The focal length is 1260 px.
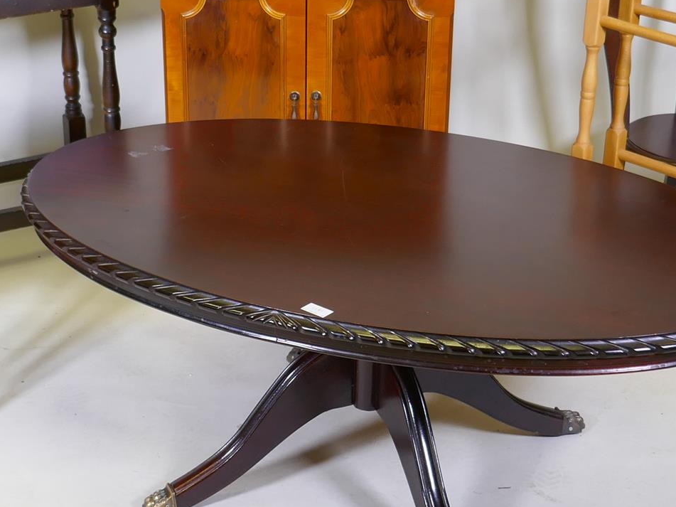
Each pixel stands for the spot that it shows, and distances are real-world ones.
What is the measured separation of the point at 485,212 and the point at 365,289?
395mm

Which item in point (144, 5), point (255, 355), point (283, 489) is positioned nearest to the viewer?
point (283, 489)

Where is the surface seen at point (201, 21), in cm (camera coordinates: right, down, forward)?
(-35, -59, 317)

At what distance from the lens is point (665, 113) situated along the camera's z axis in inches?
152

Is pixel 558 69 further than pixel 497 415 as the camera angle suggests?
Yes

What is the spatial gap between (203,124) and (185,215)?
19.8 inches

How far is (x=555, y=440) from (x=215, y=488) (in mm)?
778

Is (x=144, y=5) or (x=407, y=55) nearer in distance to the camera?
(x=407, y=55)

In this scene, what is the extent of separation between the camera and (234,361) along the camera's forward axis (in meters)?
3.10

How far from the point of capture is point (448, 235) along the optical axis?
223cm

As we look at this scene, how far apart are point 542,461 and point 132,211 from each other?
1.05 metres

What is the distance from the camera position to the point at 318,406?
2.60 metres

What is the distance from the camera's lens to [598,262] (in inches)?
83.8

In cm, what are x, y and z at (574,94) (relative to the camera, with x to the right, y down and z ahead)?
(75, -50, 402)

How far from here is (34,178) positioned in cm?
245

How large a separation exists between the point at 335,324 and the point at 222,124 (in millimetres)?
951

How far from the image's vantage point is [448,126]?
3.82m

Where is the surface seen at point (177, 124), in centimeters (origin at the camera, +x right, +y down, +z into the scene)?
(-35, -28, 274)

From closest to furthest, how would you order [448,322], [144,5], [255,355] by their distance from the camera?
[448,322] → [255,355] → [144,5]

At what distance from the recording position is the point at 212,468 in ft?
8.28

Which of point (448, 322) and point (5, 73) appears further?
point (5, 73)

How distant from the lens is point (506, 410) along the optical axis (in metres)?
2.74

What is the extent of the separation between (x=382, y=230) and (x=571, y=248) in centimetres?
33
